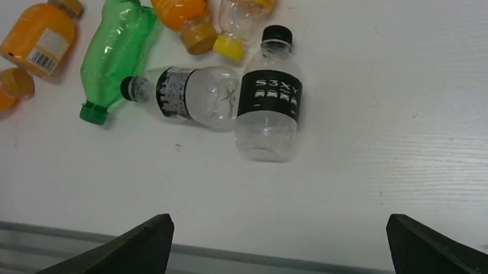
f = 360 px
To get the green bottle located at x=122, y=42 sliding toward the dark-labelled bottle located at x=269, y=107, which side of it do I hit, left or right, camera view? left
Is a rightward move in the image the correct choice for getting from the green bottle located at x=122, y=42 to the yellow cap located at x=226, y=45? yes
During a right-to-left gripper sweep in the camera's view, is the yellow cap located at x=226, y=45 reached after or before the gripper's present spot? after
